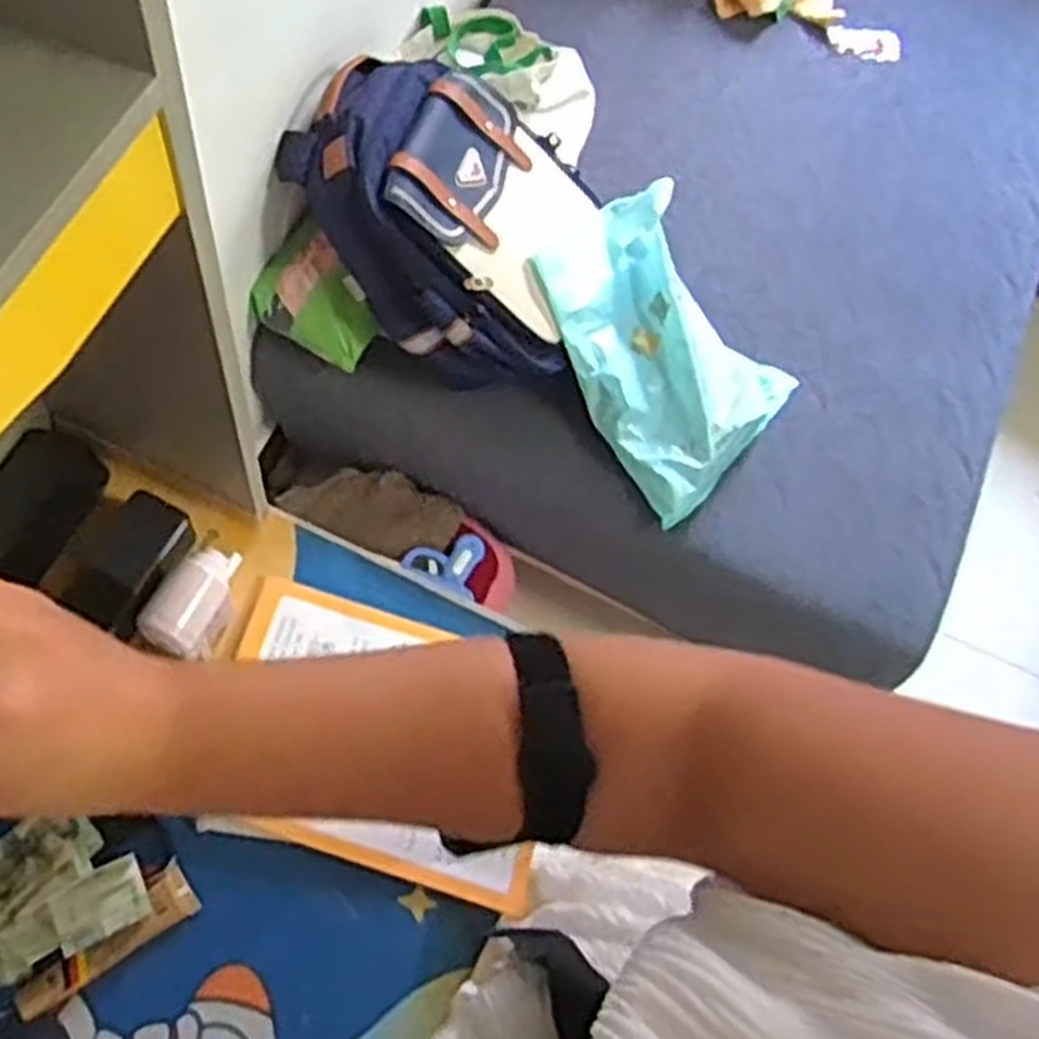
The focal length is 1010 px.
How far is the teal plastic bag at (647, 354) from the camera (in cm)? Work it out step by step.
Edges: (577, 224), (729, 471)
Actual span ~ 35.0 cm
Span in the image = sqrt((729 - 577)**2 + (471 - 224)**2) = 290 px
Depth = focal length * actual span / span in the image = 1010 * 35.0 / 290 = 121.9 cm
